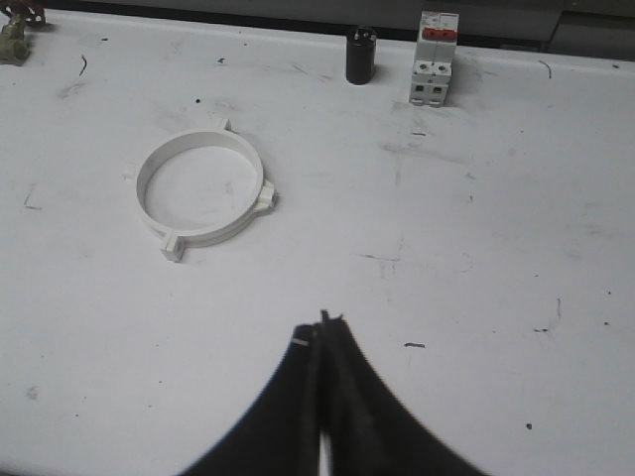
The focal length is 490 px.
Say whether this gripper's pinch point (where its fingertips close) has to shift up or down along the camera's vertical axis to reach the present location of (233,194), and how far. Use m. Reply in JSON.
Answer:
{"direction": "up", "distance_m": 0.062}

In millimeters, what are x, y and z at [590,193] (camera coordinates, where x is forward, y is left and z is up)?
(440, -247, 29)

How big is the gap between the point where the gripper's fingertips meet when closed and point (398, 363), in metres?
0.269

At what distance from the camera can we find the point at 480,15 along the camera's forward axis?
0.525m

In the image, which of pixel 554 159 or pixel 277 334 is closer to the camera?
pixel 277 334

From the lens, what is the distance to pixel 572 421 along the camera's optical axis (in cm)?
34.4

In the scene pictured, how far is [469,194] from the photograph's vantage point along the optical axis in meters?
0.445

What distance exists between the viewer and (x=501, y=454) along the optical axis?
335 mm

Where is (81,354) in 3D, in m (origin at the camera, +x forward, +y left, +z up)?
(0.383, 0.181, -0.099)

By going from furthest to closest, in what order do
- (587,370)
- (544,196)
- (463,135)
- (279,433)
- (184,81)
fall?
(184,81) > (463,135) > (544,196) > (587,370) > (279,433)

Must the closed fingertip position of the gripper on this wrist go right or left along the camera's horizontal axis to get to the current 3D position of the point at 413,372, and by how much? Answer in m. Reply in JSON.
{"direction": "right", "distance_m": 0.071}

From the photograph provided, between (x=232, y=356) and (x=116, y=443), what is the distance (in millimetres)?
98

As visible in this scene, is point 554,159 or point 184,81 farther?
point 184,81

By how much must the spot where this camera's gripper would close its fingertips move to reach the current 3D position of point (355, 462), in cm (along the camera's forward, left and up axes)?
(-5.4, -0.2, 0.2)

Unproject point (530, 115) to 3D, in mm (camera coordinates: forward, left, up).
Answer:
(491, -215, 111)

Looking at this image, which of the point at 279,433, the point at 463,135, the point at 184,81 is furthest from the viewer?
the point at 184,81

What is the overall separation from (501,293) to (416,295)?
0.223ft

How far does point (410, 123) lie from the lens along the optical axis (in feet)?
1.612

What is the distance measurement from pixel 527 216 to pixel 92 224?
1.271 feet

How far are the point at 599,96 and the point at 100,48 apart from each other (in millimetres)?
545

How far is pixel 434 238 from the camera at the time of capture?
1.388 ft

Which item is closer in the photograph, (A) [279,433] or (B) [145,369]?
(A) [279,433]

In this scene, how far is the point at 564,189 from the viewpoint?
0.444 m

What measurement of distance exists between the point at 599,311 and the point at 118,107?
489 mm

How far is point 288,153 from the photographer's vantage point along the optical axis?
0.480 metres

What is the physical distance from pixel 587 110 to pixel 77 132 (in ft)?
1.689

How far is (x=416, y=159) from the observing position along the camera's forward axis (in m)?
0.468
